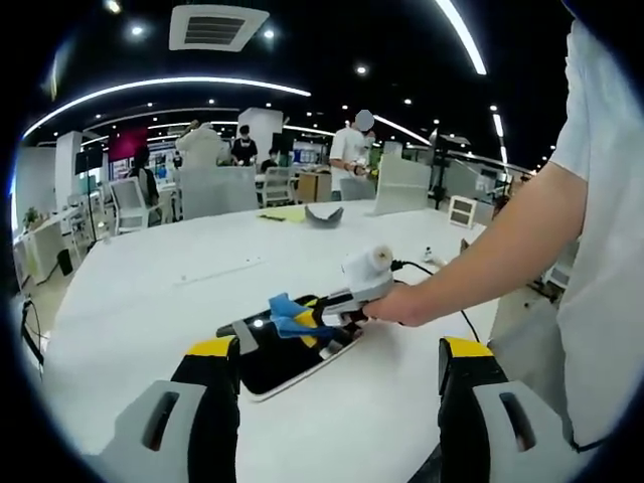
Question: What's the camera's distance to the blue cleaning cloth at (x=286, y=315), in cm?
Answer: 36.6 centimetres

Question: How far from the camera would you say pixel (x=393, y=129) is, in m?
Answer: 5.254 metres

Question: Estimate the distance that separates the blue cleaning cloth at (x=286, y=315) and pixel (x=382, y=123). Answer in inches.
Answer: 244.0 inches

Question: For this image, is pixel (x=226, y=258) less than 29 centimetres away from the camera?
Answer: No

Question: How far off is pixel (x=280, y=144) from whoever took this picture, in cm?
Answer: 364.0 centimetres

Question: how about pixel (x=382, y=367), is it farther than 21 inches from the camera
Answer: No

